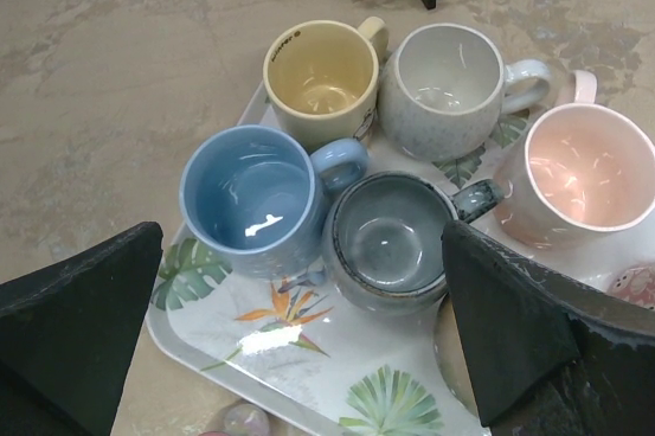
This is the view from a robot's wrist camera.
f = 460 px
(1) Which side should the gripper move toward to increase its distance from the grey-blue cup at x=381, y=237?
Solution: Left
(2) How should the gripper move sideways to get away from the light blue cup at x=255, y=202: to the left or to the right?
Solution: Right
(3) The light blue cup at x=255, y=202 doesn't move. Which direction in the frame, up or down, does the yellow cup at x=321, y=71 have to travel to reach it?
Solution: Down
(4) To head to the yellow cup at x=321, y=71, should the grey-blue cup at x=381, y=237 move down or up in the image?
Solution: Up
